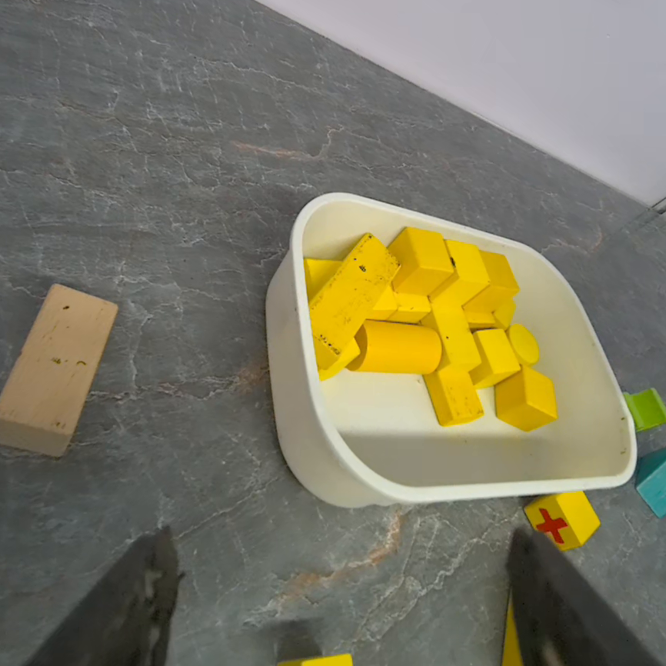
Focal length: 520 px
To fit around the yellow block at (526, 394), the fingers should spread 0.044 m.
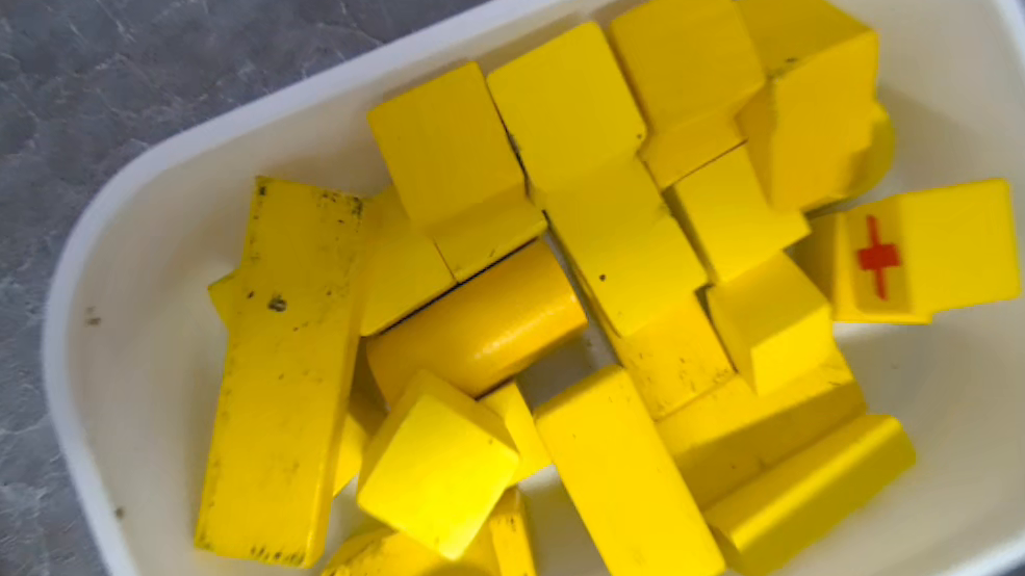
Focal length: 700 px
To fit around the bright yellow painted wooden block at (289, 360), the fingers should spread 0.032 m.
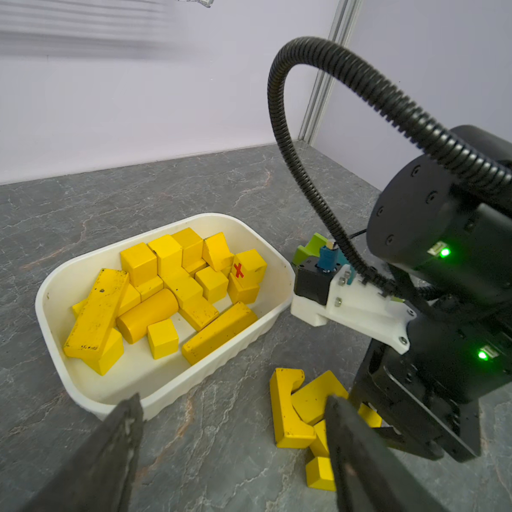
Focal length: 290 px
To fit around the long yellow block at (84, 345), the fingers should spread 0.033 m.
